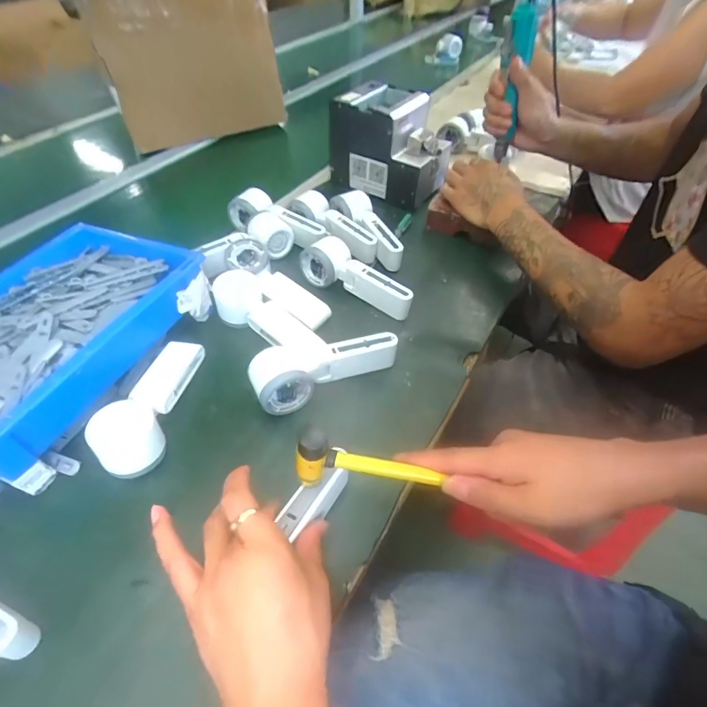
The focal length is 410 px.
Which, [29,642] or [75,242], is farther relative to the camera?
[75,242]

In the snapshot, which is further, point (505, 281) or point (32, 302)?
point (505, 281)

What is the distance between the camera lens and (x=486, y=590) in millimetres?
430

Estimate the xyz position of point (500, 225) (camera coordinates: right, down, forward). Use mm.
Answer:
(209, -182, 592)

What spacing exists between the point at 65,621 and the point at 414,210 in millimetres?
710

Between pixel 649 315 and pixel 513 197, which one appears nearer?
pixel 649 315

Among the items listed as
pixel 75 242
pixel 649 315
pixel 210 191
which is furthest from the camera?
pixel 210 191

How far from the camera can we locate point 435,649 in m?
0.400

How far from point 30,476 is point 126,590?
0.143 meters

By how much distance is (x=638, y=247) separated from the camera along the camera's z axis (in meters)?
0.665

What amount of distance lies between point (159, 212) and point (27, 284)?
0.618 meters

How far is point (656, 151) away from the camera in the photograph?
0.706m

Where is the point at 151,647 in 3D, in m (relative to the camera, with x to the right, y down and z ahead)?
(-0.154, 0.224, 0.312)

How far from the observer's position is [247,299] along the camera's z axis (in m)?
0.538

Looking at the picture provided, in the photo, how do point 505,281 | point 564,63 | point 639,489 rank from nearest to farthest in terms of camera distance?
point 639,489, point 505,281, point 564,63

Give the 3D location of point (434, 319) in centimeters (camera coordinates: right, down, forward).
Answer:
(10.4, -4.4, 53.4)

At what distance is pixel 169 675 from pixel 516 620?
31.6 cm

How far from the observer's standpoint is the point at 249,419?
436 mm

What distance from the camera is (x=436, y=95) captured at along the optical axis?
1210 millimetres

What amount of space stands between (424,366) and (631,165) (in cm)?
57.4

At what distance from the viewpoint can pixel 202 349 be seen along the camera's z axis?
0.495 meters

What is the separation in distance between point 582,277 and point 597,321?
0.055 m

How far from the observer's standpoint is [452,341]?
0.512 m
